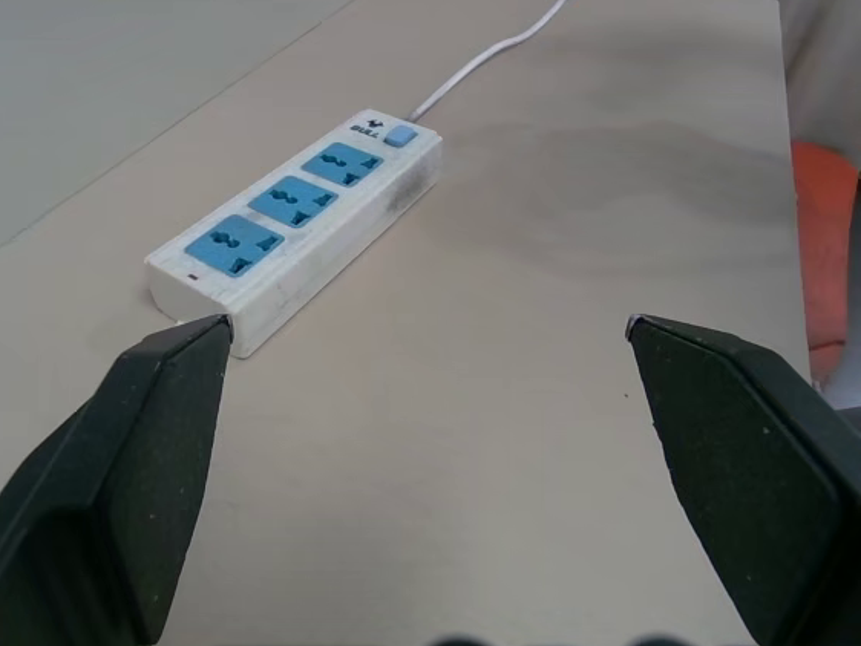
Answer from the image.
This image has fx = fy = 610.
The strip is roughly six centimetres across.
Looking through the camera, the strip is about twenty-eight centimetres away.
